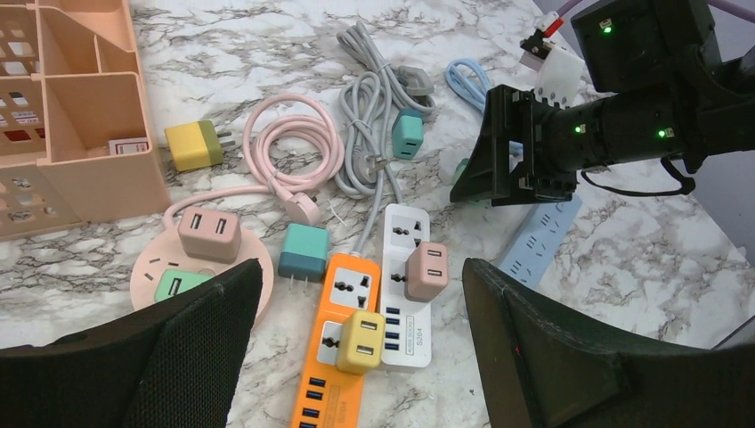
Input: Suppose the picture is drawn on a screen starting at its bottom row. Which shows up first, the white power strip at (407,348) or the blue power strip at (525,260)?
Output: the white power strip
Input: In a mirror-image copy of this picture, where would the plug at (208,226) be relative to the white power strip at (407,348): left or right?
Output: right
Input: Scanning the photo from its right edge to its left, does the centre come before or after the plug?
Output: before
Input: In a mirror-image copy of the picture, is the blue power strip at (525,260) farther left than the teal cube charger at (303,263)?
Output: yes
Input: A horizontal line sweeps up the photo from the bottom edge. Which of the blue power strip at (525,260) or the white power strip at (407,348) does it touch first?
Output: the white power strip
